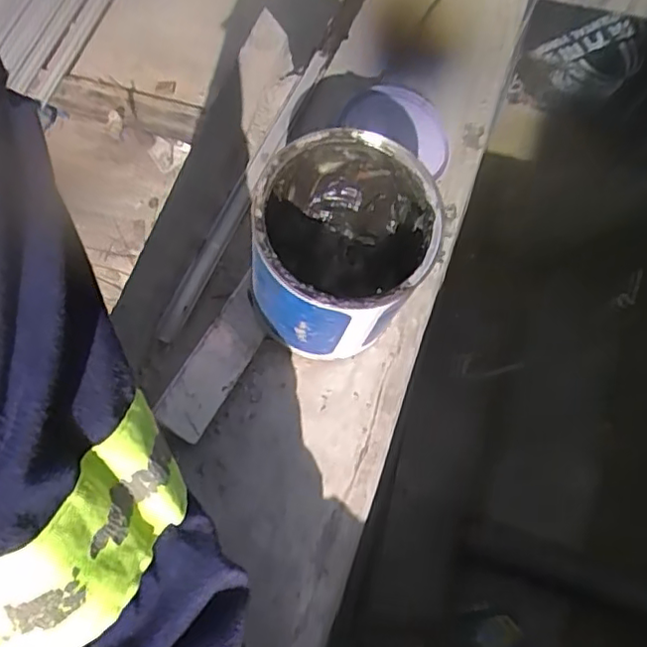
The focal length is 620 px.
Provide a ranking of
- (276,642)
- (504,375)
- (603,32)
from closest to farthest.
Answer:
(276,642) < (603,32) < (504,375)

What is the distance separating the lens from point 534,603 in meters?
1.27

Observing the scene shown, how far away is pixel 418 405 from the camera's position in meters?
1.42

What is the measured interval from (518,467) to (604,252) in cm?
56.2

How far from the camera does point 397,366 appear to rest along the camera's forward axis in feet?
1.39

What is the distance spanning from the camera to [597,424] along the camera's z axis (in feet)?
4.85

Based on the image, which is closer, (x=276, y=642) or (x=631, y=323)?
(x=276, y=642)

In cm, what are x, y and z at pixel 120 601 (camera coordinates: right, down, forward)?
(-7.1, 9.7, 21.7)

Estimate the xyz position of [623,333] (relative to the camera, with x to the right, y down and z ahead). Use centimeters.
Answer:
(72.1, 2.5, 149.4)

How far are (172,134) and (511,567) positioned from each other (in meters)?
1.50

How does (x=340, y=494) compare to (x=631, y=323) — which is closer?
(x=340, y=494)

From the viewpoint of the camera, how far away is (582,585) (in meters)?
1.25

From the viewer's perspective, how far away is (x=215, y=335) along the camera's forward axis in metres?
0.42

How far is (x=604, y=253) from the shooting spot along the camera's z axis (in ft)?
4.95

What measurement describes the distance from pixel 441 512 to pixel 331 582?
107.8 cm

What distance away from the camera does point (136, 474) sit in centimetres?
22.7

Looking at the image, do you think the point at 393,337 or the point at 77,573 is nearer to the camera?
the point at 77,573

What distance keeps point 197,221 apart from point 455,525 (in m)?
1.12

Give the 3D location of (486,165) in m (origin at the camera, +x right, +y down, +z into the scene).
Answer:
(0.391, -0.379, 1.489)

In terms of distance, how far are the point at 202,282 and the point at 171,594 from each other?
0.816 ft

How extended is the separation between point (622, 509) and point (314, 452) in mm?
1282

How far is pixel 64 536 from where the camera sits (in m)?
0.20

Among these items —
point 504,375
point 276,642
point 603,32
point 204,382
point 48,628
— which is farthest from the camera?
point 504,375
